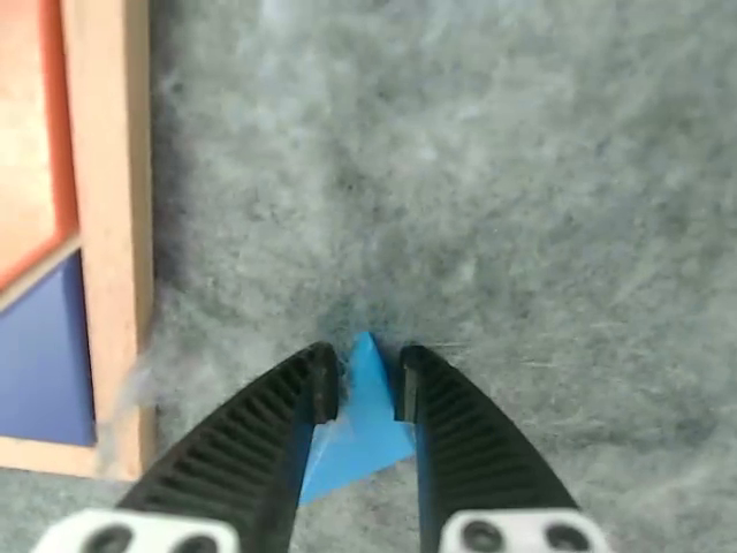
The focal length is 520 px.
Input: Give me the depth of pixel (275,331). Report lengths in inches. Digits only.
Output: 5
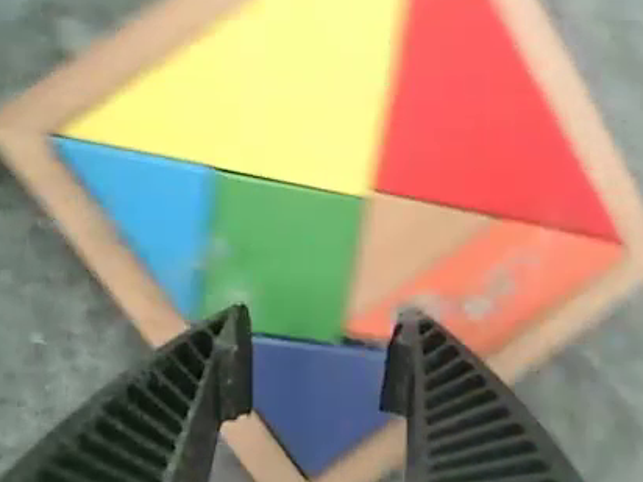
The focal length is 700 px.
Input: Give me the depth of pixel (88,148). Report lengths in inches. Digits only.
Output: 6
